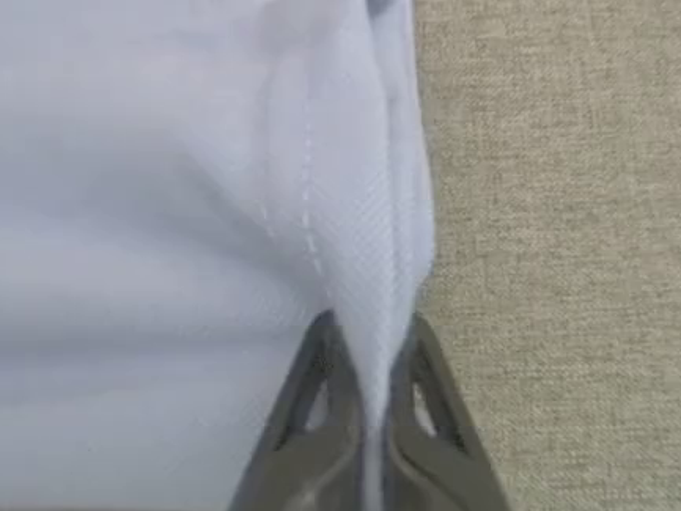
- What's the distance to the surface at 678,470 from the camera position? Answer in cm. Round it. Just the number.
= 15
- Find the distance between the surface at 579,271 and the camera. Answer in cm. Round it. Just the number.
= 16
- Need depth of the surface at 85,236 from the camera. Answer in cm. Round it. Just the number.
= 16
- How far is the surface at 114,356 from me, looking through this camera? Answer in cm. Round it. Just the number.
= 16
